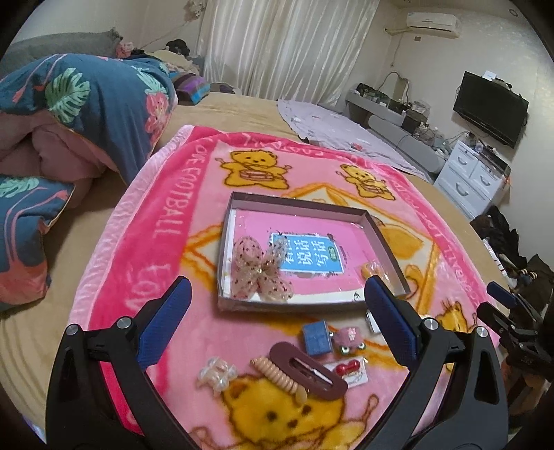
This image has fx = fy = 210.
Operator: From the camera's point of view, is the shallow grey box lid @ <297, 204> more than 90cm away?
[A] Yes
[B] No
Robot: [B]
Operator: What's the 3D distance the shallow grey box lid @ <297, 204> to the sheer spotted bow @ <259, 271>?
[A] 46.8cm
[B] 12.0cm
[C] 18.9cm
[D] 29.7cm
Robot: [C]
Operator: Depth reading at pixel <230, 136>?
[A] 121.1cm
[B] 443.0cm
[C] 63.3cm
[D] 231.6cm
Robot: [C]
Operator: How far into the scene is the maroon hair clip @ <308, 370>, counting from the camera?
[A] 38.7cm
[B] 19.4cm
[C] 77.3cm
Robot: [B]
Operator: how far past the pink clip @ <348, 339> is the sheer spotted bow @ <259, 271>, depth-wise
[A] 11.3cm
[B] 19.9cm
[C] 6.4cm
[D] 35.1cm
Robot: [C]
